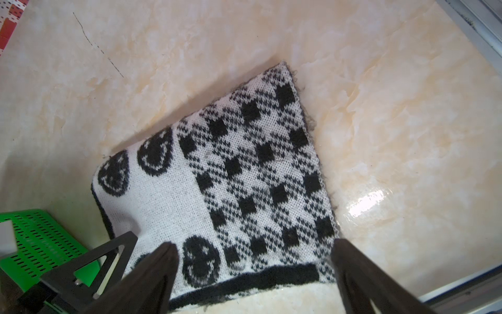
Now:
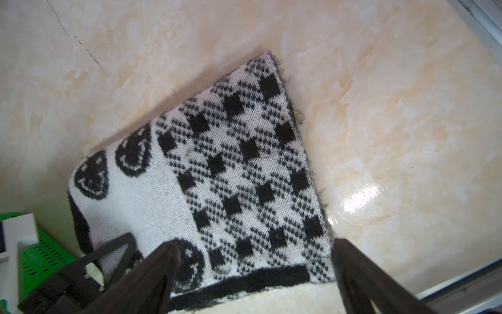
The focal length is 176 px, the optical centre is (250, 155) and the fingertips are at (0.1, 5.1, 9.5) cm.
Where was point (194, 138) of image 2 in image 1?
[213, 141]
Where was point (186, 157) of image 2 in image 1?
[205, 159]
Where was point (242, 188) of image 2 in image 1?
[256, 189]
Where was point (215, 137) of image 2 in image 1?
[233, 141]
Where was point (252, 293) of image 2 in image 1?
[264, 290]
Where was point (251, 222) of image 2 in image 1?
[265, 221]
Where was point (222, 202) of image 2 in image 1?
[237, 202]
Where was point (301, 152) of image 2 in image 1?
[314, 156]
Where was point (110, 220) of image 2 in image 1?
[130, 216]
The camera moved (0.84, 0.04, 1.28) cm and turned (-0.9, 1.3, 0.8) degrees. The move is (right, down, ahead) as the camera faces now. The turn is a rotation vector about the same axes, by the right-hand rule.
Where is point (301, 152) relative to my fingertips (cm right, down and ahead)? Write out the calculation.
Match in image 1: (314, 156)
Lens distortion: small
Corrected for the turn = (314, 156) rotated by (0.9, -1.3, -0.8) degrees = (310, 152)
Disparity in x = 310 - 301 = 9 px, too small to triangulate
Depth by eye ≈ 18.0 cm
Right of the camera = (x - centre x) · depth / focal length = (301 - 250) · 18.0 / 176 = 5.2 cm
Down from the camera = (y - centre y) · depth / focal length = (152 - 155) · 18.0 / 176 = -0.3 cm
Offset = (right, down, depth) - fingertips = (5.2, -0.3, 18.0) - (0.1, 5.1, 9.5) = (5.1, -5.4, 8.5) cm
If I closed now, would that point be between the fingertips? no
